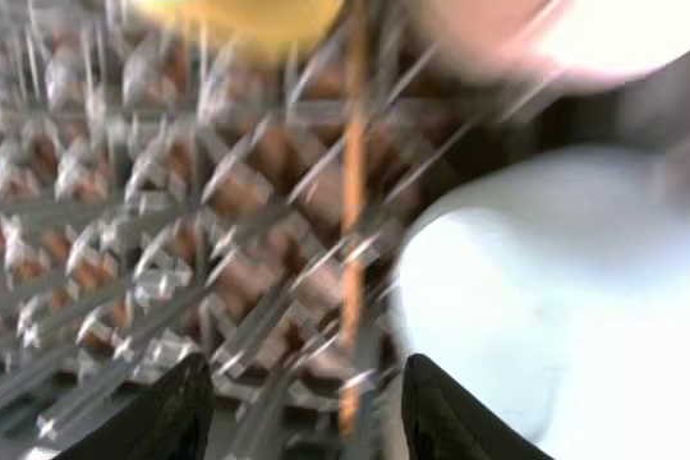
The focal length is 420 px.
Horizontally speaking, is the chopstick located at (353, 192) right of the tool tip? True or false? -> True
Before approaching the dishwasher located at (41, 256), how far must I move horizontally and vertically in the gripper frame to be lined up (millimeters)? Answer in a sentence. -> To line the gripper up with the dishwasher located at (41, 256) in its own frame, it should move 183 millimeters to the left and 73 millimeters down.
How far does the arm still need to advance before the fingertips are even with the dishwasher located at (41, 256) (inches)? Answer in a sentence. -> To be level with the dishwasher located at (41, 256), the gripper must still advance 7.2 inches.
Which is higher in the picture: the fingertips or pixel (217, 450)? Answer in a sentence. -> In the picture, the fingertips appear higher than pixel (217, 450).
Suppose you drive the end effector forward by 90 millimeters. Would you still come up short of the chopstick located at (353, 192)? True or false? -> True
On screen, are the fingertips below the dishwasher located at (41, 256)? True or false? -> True.
